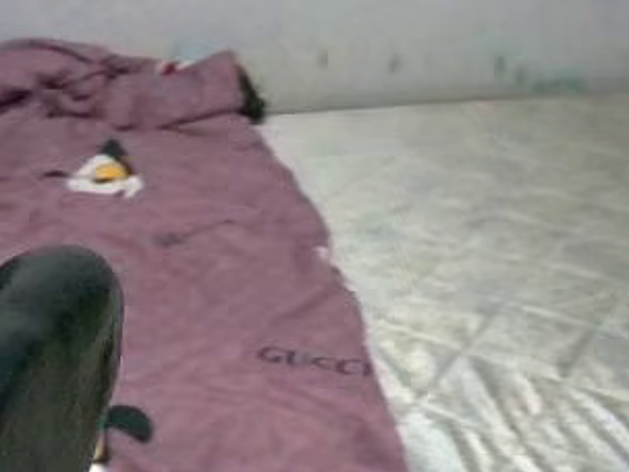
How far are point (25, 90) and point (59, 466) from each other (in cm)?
115.5

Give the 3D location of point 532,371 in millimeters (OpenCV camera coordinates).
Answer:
(193, 120, 738)

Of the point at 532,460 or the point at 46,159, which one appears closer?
the point at 532,460

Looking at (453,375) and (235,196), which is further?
(235,196)

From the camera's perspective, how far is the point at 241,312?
0.782m

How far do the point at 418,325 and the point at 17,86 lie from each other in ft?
2.215

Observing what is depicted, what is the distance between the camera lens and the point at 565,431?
2.181 ft

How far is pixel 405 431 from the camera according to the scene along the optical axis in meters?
0.671

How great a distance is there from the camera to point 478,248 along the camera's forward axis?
0.939 metres

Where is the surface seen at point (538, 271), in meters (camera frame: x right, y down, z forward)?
(0.239, 0.038, 0.891)

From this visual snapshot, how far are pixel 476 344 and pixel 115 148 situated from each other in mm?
522

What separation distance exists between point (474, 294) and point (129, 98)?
0.581 m

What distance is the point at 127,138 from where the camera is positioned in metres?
1.099

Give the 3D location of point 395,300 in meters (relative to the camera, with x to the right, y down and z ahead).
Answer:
(0.082, 0.065, 0.843)

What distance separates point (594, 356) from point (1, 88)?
33.15 inches

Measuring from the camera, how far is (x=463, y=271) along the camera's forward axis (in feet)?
2.929

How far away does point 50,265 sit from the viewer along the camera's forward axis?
0.307ft

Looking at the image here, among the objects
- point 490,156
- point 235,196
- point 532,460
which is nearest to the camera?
point 532,460

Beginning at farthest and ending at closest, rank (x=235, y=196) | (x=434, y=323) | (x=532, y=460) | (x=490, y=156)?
1. (x=490, y=156)
2. (x=235, y=196)
3. (x=434, y=323)
4. (x=532, y=460)

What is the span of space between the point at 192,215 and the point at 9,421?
874 millimetres

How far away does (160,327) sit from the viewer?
2.500 ft

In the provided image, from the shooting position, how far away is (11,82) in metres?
1.154
